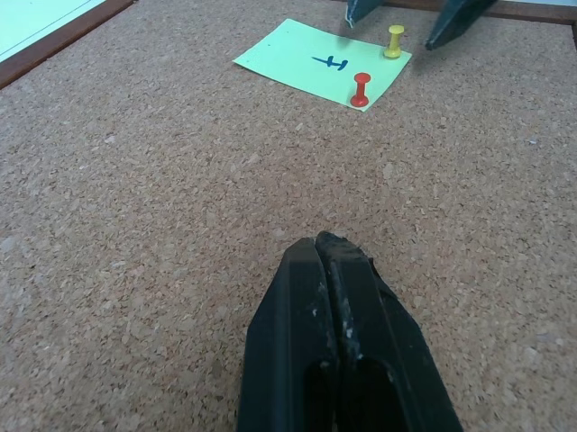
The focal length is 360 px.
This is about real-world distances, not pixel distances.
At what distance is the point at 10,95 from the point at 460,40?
8.91 inches

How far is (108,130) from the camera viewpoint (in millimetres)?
147

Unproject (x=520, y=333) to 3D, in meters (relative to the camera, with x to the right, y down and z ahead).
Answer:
(0.059, 0.029, 0.089)

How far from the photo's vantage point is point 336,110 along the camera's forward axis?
0.149 meters

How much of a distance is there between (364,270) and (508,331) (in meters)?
0.047

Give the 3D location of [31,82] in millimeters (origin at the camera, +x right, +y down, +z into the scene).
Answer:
(-129, -70, 174)

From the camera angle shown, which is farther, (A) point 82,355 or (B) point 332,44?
(B) point 332,44

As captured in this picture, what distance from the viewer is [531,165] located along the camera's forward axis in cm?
12.5

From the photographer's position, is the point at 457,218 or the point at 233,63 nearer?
the point at 457,218

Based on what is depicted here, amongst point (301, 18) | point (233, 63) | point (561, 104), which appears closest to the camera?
point (561, 104)

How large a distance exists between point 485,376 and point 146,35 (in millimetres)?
226

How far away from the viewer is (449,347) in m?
0.088

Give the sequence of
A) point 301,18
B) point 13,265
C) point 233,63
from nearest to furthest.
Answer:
point 13,265 → point 233,63 → point 301,18

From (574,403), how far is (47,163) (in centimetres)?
18.1

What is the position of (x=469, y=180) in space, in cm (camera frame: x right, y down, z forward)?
(6.3, -1.4, 12.2)

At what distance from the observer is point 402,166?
0.416ft

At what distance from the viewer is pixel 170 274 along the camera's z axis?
0.104 m

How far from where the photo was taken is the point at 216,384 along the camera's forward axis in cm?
8.5

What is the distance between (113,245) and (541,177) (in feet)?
0.478

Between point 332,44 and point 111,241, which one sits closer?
point 111,241

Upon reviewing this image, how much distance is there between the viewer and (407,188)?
120mm

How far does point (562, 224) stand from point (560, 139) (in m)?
0.043

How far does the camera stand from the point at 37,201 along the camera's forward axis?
12.4 cm
